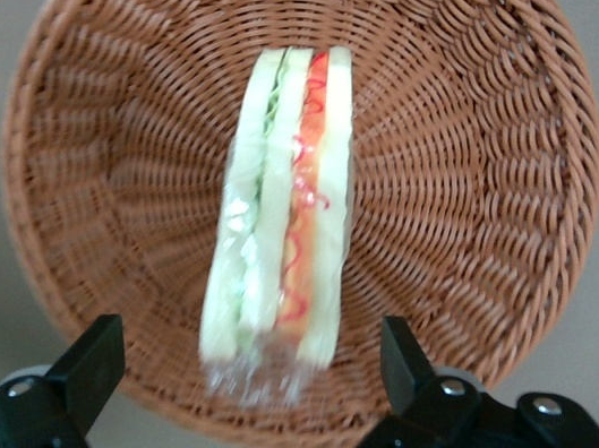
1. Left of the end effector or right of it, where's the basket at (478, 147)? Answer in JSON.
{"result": "right"}
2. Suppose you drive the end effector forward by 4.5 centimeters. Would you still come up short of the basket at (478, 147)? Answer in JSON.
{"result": true}
